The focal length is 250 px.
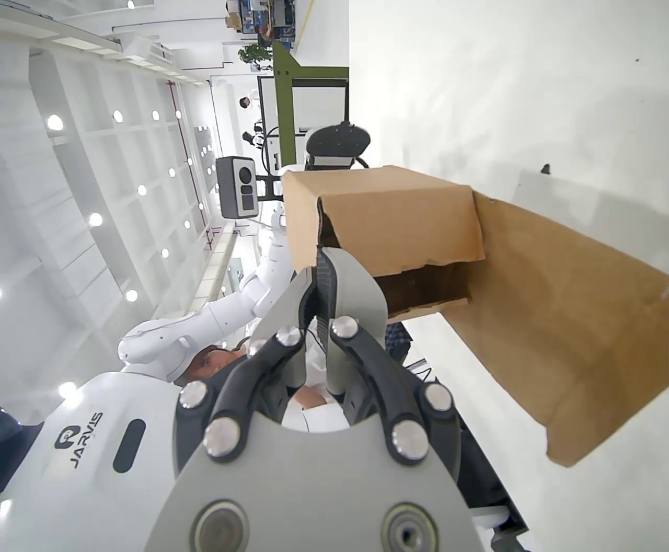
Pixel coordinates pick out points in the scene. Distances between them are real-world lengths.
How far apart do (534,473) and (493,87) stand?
35.2 cm

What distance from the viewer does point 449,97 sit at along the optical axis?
25.6 centimetres

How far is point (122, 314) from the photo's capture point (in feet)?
13.194

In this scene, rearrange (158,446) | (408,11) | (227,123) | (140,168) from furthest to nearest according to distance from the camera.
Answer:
(227,123) > (140,168) > (158,446) > (408,11)

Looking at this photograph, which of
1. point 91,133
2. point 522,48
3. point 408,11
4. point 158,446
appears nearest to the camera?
point 522,48

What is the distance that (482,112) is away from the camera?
0.719 ft

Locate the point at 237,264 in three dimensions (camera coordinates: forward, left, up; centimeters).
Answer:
(612.2, 227.0, -4.5)

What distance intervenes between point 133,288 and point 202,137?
385.3 cm

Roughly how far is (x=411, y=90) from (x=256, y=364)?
0.383m

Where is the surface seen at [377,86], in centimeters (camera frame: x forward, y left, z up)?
(41.7, -8.2, 30.4)

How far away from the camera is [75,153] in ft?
11.017

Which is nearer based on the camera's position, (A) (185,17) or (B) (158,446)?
(B) (158,446)

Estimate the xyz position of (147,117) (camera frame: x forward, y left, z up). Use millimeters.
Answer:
(4707, 3640, 2900)

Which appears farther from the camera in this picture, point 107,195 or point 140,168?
point 140,168

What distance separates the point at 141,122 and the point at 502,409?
644.0 centimetres

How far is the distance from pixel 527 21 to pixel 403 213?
189 mm

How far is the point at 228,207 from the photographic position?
272 millimetres

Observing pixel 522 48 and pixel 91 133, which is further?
pixel 91 133

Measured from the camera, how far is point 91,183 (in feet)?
11.664

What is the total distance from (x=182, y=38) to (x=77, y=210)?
310.5 centimetres

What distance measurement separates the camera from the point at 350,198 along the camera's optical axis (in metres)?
0.119

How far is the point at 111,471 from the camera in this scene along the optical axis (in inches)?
10.77

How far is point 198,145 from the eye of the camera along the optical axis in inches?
233.27
